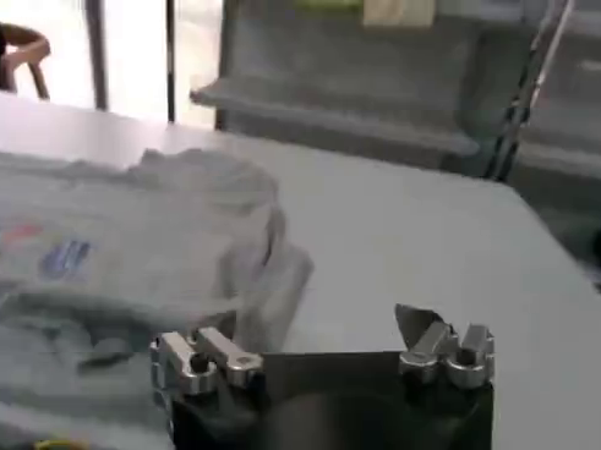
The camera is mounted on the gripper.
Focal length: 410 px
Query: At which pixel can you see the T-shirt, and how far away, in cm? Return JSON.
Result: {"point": [97, 246], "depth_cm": 37.4}
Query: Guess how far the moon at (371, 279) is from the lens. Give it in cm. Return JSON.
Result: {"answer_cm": null}
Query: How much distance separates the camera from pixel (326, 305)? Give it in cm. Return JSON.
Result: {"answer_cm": 35.9}
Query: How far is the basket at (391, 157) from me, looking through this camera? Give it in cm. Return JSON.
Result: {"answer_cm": null}
